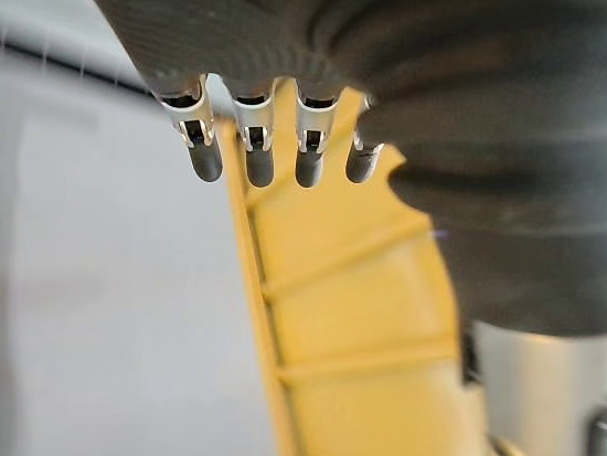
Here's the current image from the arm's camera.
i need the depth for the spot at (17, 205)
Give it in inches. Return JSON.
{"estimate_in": 27.7}
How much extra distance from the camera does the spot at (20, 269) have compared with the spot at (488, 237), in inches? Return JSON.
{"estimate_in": 23.4}
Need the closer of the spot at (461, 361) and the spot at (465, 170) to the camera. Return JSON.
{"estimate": "spot at (465, 170)"}
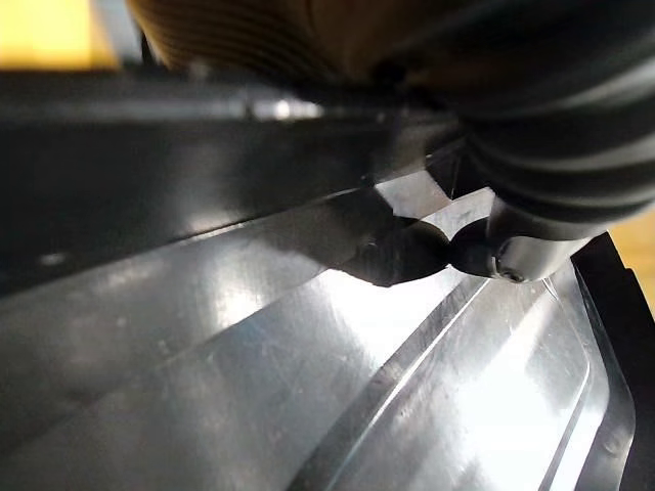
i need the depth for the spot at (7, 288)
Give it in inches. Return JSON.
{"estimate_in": 2.8}
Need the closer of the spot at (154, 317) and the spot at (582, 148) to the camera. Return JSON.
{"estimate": "spot at (582, 148)"}
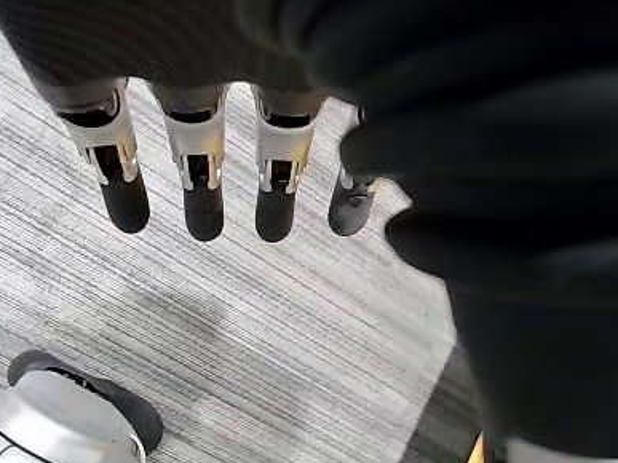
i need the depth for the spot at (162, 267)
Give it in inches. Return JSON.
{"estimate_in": 21.8}
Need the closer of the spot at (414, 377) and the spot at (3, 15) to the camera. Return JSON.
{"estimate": "spot at (3, 15)"}
